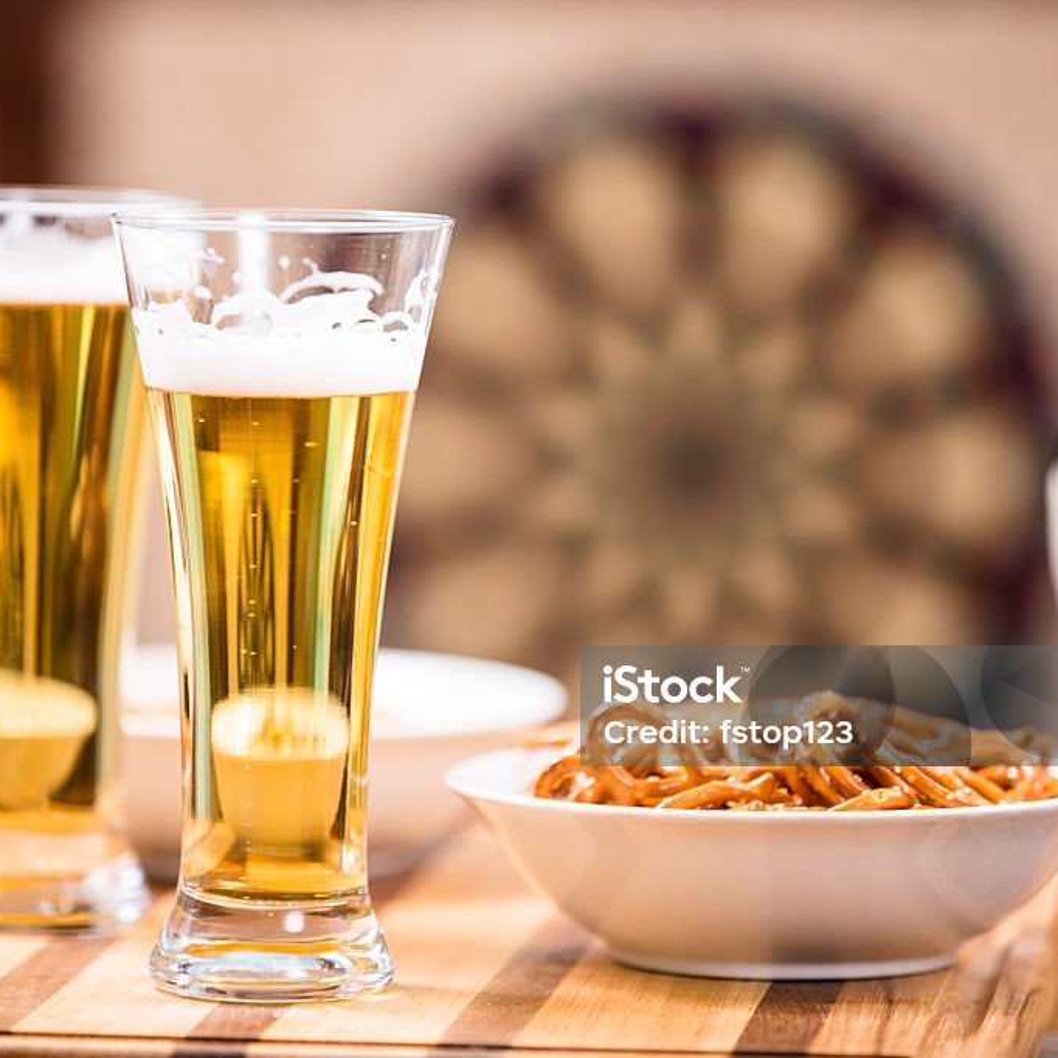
- Could you tell me whether the blurred dartboard would fit into a gap 20 cm wide? Return a boolean.
- False
- I want the one farther from the camera, the blurred dartboard or the white bowl seen at [779, 874]. Tell me briefly.
- the blurred dartboard
- wondering how long the beer glass seen at [275, 567] is
A rough figure will do. Tell me briefly.
- My estimate is 19 cm.
- How far does the camera sit from the beer glass seen at [275, 567]? A rough figure will do. Tell me briefly.
- The beer glass seen at [275, 567] sits about 79 cm away.
